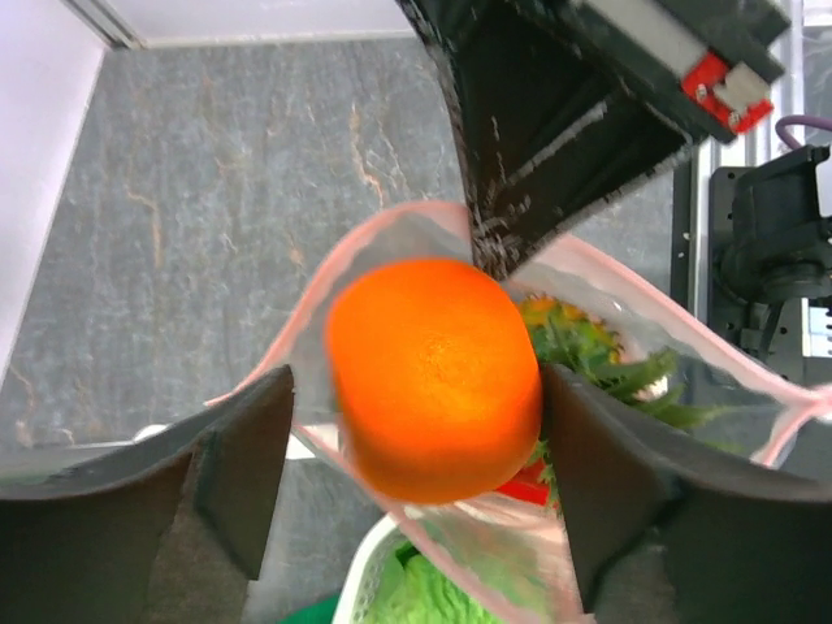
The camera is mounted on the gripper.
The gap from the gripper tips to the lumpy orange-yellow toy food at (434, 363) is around 18 millimetres.
